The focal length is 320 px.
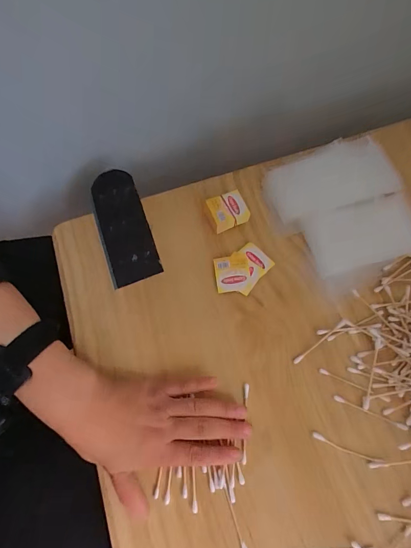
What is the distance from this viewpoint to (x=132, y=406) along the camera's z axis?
10.98 inches

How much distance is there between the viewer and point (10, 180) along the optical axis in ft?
1.733

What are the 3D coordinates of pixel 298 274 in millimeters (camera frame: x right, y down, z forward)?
(110, 1, 370)

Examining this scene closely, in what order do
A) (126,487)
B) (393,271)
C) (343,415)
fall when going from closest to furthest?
(126,487) → (343,415) → (393,271)

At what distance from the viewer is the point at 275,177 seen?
0.399 metres

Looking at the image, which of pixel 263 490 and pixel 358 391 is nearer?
pixel 263 490

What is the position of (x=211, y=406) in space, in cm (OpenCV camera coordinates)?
(0.6, 12.4, 29.0)

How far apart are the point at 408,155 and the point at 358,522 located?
51.7cm

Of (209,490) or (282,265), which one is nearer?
(209,490)

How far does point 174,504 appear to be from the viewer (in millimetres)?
277

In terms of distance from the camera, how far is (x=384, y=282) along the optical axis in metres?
0.354

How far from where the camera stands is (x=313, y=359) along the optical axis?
0.325m

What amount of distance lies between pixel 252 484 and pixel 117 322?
0.214m

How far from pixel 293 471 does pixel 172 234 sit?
0.938 ft

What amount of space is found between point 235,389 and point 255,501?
3.86 inches

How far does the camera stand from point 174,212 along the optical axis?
407mm

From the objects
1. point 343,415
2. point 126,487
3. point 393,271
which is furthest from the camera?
point 393,271

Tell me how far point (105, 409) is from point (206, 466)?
0.108m

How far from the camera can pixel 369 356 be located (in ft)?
1.059

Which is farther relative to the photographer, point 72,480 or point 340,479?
point 72,480

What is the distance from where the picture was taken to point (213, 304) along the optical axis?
0.360 metres

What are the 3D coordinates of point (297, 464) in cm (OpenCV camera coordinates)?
(8.7, 17.9, 28.7)

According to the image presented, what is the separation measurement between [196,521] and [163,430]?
0.085m
